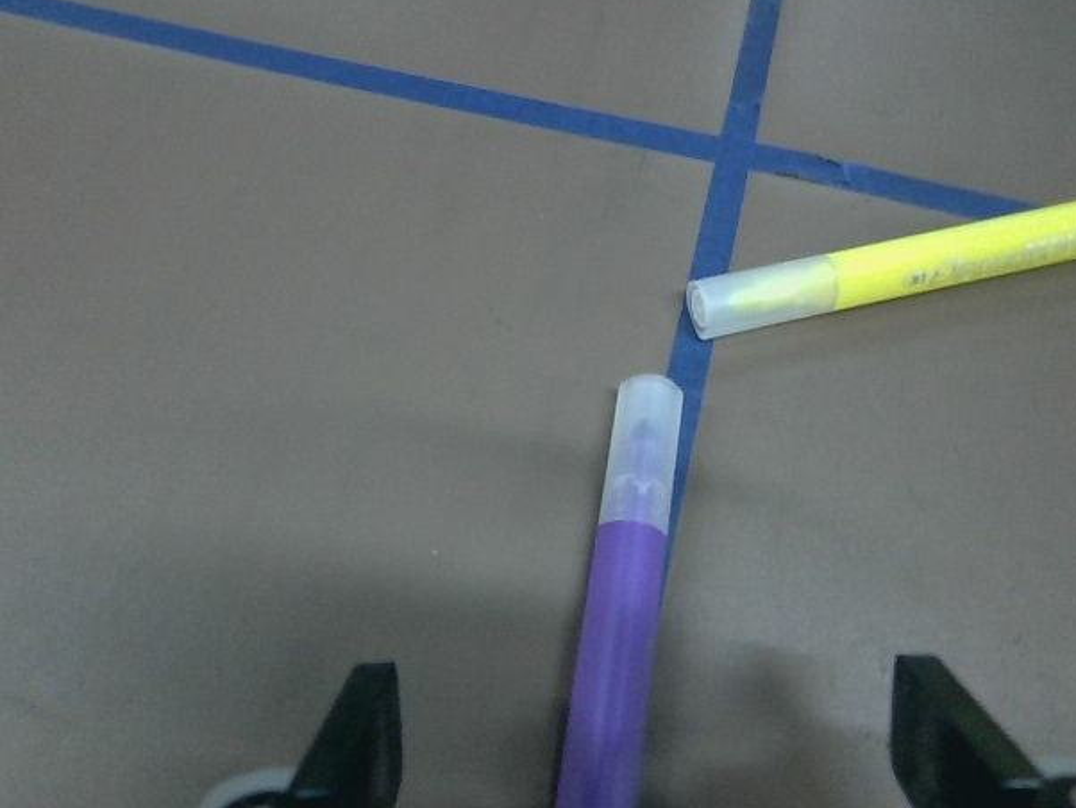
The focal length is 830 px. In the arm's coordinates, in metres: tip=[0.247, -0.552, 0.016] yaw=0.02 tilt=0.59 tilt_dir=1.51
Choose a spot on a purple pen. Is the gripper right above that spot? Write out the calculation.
Purple pen: at (601, 764)
Where the gripper would land: (636, 685)
Offset right in the image: about -0.007 m
Offset up in the image: about -0.015 m
Image right, in the arm's axes = (cos(yaw), sin(yaw)) = (cos(0.02), sin(0.02)) = (1.000, 0.020)
Image up, in the arm's axes = (-sin(yaw), cos(yaw)) = (-0.020, 1.000)
Move = offset right * image right + offset up * image up = -0.007 * (1.000, 0.020) + (-0.015) * (-0.020, 1.000) = (-0.007, -0.015) m
Target = tip + move = (0.247, -0.552) + (-0.007, -0.015) = (0.240, -0.567) m
Length of the move = sqrt((-0.007)^2 + (-0.015)^2) = 0.017 m
Lined up (within 0.02 m)? 0.017 < 0.02, so yes
